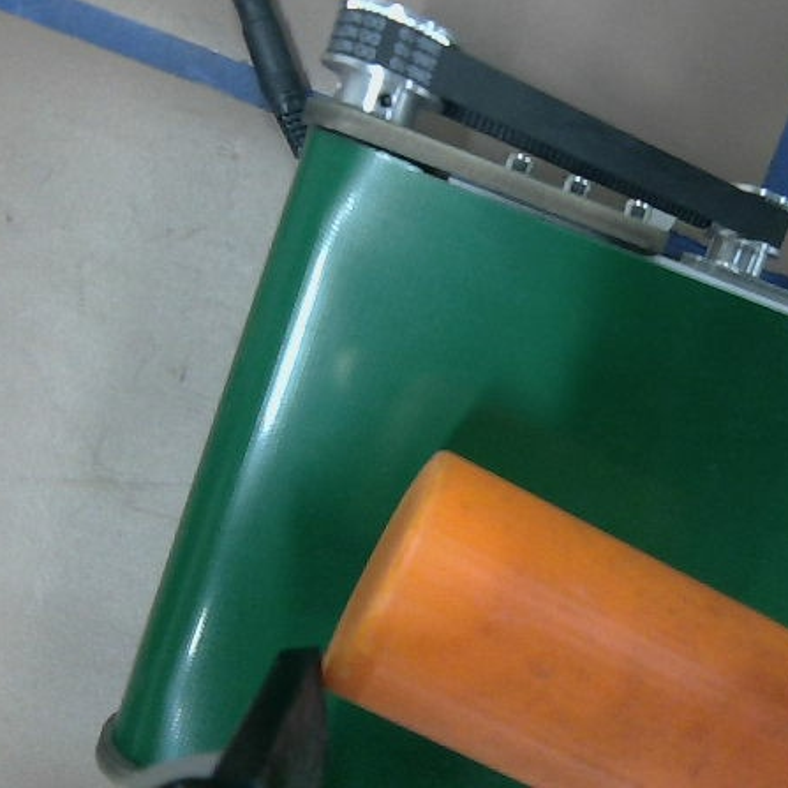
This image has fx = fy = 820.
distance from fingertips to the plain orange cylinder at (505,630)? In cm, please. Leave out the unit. 3.0
